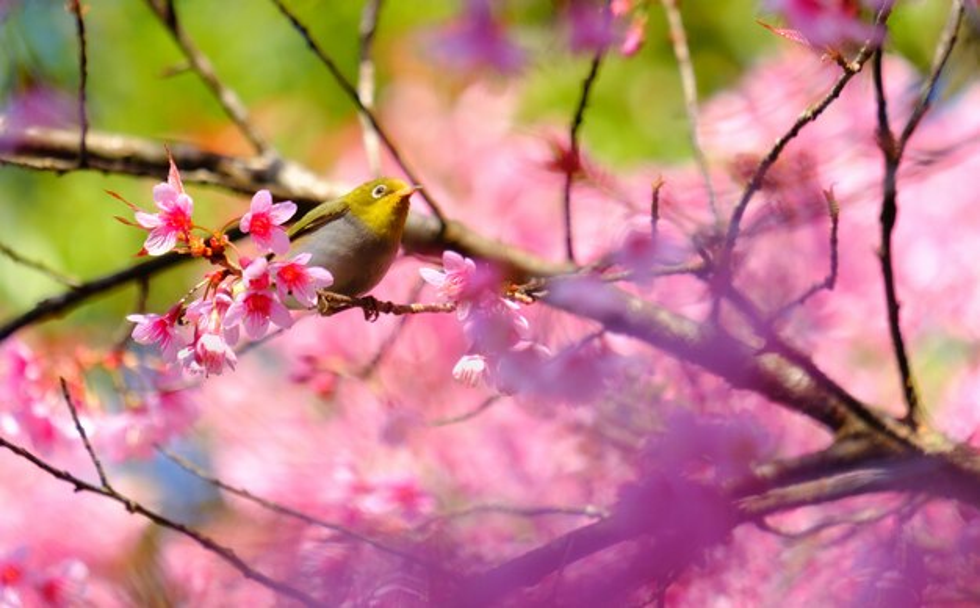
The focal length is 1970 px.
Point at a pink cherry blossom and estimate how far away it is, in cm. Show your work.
Location: (168, 215)
Endpoints: (158, 254), (172, 160)
Size in the image = sqrt((172 - 158)^2 + (254 - 160)^2) = 95 px
Physical size: about 3.5 cm
Depth = focal length * physical size / size in the image = 1970 * 3.5 / 95 = 72.6 cm
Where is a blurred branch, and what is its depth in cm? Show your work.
Location: (886, 249)
Endpoints: (877, 52), (911, 425)
Size in the image = sqrt((911 - 877)^2 + (425 - 52)^2) = 375 px
Physical size: about 15.3 cm
Depth = focal length * physical size / size in the image = 1970 * 15.3 / 375 = 80.4 cm
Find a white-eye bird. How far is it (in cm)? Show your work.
Location: (356, 234)
Endpoints: (310, 265), (412, 185)
Size in the image = sqrt((412 - 310)^2 + (265 - 185)^2) = 130 px
Physical size: about 5.4 cm
Depth = focal length * physical size / size in the image = 1970 * 5.4 / 130 = 81.8 cm
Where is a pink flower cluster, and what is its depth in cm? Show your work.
Location: (224, 285)
Endpoints: (180, 364), (271, 196)
Size in the image = sqrt((271 - 180)^2 + (364 - 196)^2) = 191 px
Physical size: about 7.0 cm
Depth = focal length * physical size / size in the image = 1970 * 7.0 / 191 = 72.2 cm
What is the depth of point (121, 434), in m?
1.020
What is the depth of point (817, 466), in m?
0.812
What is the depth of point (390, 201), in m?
0.825
